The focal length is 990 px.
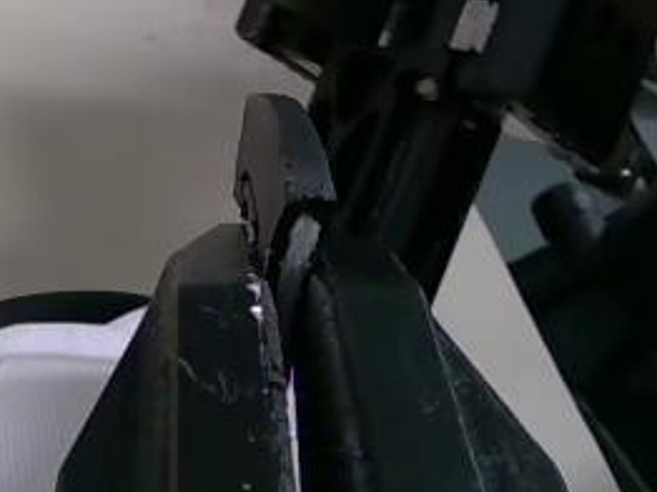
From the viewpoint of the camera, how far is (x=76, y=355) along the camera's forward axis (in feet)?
0.377

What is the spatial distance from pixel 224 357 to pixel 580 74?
98 millimetres

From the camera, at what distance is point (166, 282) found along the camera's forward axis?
0.255 ft

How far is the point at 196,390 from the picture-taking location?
0.218 ft

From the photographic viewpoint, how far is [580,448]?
0.819 ft

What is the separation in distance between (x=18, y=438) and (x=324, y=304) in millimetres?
44

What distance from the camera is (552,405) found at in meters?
0.253

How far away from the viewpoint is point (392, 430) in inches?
2.59

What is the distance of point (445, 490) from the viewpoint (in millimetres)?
63

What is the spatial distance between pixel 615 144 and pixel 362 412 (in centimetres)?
11.2

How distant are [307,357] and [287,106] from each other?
43mm

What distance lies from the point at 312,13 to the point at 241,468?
107mm

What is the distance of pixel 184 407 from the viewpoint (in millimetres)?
65

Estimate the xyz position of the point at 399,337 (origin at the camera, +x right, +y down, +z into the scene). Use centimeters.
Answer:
(0.5, 0.7, 7.3)

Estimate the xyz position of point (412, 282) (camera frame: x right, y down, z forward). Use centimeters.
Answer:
(0.6, 0.3, 8.0)

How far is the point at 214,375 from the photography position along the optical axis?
6.8 centimetres

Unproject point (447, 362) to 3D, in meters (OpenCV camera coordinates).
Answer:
(0.008, 0.008, 0.073)

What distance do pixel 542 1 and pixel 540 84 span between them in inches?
0.46
